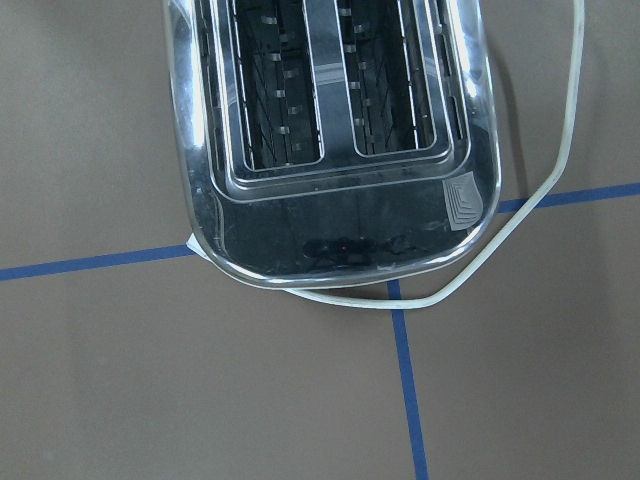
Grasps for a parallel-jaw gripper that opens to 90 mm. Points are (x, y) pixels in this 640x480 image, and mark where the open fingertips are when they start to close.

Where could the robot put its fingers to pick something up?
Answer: [[533, 167], [570, 183]]

